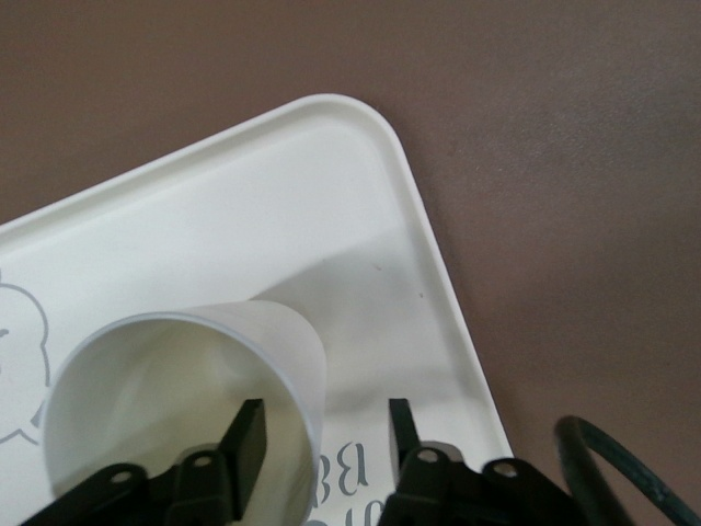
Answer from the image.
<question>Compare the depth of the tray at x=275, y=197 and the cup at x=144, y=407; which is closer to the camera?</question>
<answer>the cup</answer>
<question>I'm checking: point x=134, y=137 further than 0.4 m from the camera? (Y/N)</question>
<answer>N</answer>
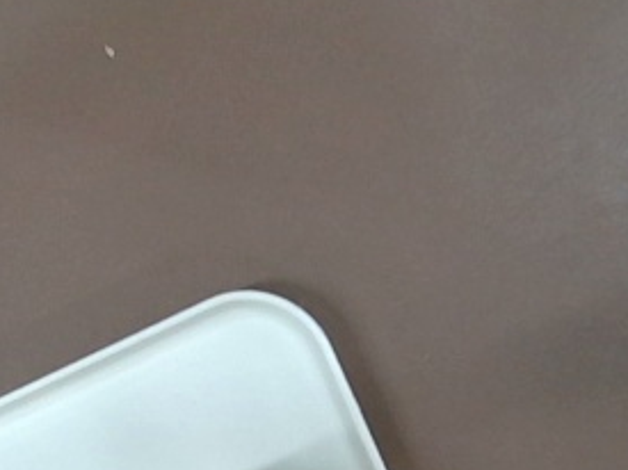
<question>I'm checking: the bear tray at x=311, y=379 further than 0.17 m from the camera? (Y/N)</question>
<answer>Y</answer>
